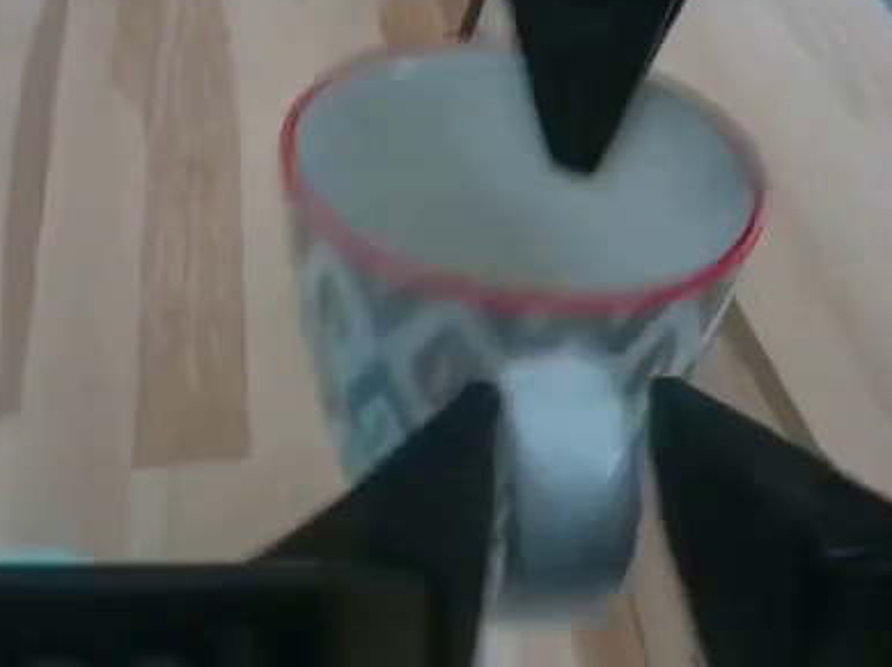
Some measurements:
How far are the pincers' tips from the mug located at [459, 294], in centimetres?
=> 2.5 cm
